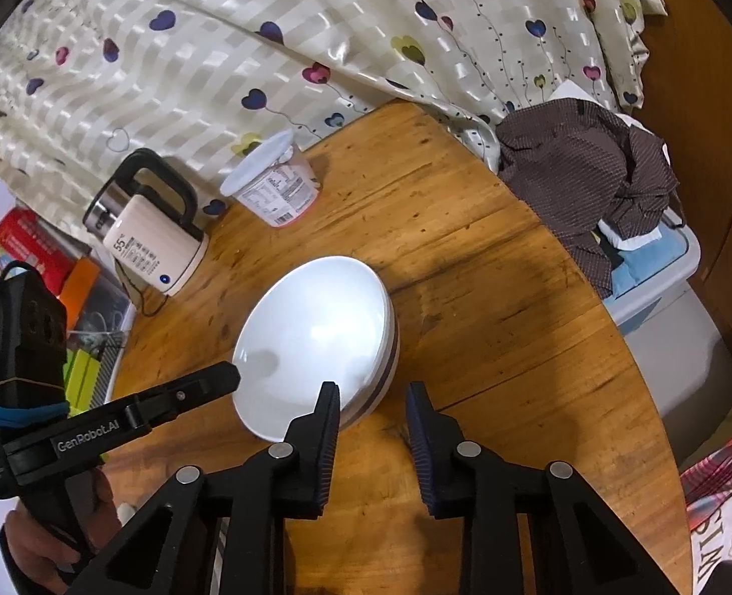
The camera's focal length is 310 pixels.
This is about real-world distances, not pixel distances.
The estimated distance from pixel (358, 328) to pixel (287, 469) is eleven centimetres.
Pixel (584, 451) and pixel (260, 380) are nineteen centimetres apart.
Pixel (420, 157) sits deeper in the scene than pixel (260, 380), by fourteen centimetres.
